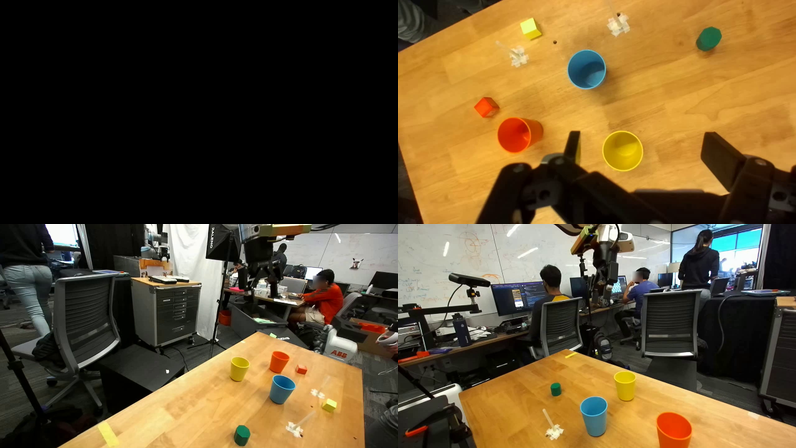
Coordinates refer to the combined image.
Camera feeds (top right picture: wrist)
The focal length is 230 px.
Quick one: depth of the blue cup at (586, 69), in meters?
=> 0.524 meters
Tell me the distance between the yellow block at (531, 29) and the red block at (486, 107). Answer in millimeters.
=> 211 millimeters
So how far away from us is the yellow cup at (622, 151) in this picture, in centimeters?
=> 51.7 centimeters
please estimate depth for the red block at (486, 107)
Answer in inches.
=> 21.4 inches
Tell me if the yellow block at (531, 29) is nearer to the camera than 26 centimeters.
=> nope
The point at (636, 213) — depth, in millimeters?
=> 73 millimeters
